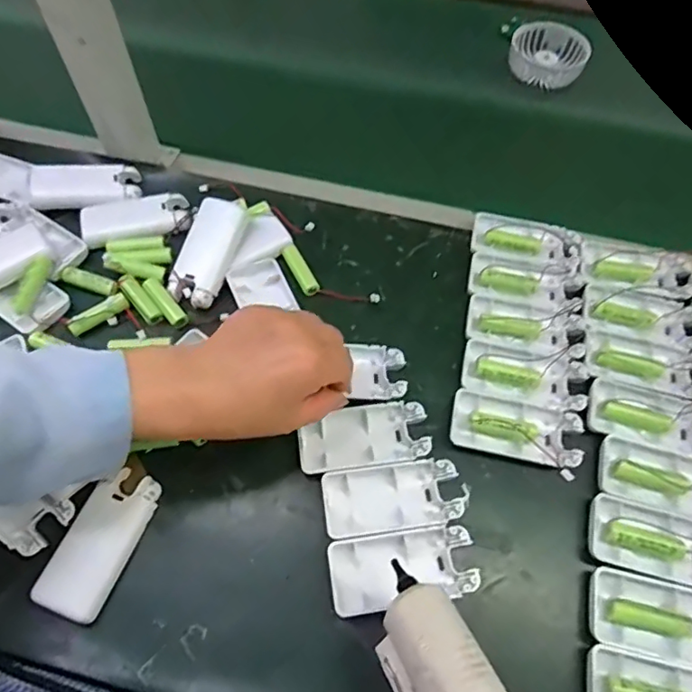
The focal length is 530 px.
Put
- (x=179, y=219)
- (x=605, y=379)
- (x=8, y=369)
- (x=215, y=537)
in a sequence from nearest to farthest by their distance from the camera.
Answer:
(x=8, y=369)
(x=215, y=537)
(x=605, y=379)
(x=179, y=219)

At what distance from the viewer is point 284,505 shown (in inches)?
14.97

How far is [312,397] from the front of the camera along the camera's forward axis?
0.356m

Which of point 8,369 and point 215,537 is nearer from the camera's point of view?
point 8,369

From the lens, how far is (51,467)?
0.998 feet

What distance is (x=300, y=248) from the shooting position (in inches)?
18.71

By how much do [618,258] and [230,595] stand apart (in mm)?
417

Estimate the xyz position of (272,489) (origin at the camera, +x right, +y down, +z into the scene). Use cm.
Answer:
(-5.3, 10.3, 38.5)

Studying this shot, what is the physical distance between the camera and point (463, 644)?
0.270 m

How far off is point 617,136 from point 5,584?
70.6cm

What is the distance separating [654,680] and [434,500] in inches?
6.65

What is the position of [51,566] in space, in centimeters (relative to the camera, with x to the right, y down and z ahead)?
(-19.0, 14.3, 34.5)

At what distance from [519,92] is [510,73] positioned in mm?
27

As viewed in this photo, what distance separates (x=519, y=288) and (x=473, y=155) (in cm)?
24.3

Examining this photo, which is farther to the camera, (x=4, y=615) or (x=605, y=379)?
(x=605, y=379)

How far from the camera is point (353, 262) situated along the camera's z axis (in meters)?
0.482

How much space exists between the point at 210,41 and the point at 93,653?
0.699 metres

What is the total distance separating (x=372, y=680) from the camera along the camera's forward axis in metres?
0.328

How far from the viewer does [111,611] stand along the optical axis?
34.6 centimetres

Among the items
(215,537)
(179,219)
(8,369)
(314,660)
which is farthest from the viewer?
(179,219)

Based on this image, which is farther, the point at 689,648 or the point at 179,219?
the point at 179,219

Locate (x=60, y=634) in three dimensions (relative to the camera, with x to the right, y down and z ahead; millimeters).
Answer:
(-180, 182, 338)

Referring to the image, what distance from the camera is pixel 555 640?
34.6 cm
